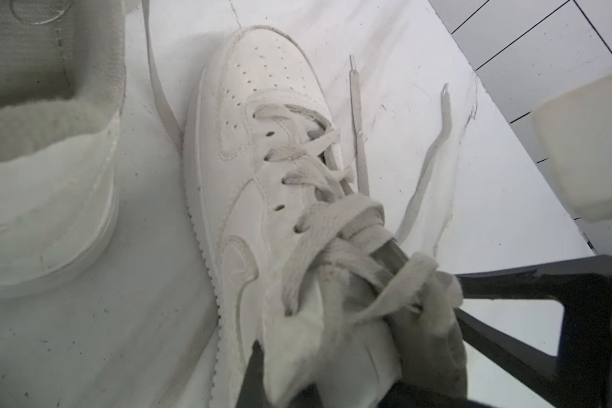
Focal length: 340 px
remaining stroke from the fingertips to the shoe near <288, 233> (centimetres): 3
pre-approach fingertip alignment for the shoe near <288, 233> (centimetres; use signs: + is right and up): [1, 2]
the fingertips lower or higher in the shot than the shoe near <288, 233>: lower
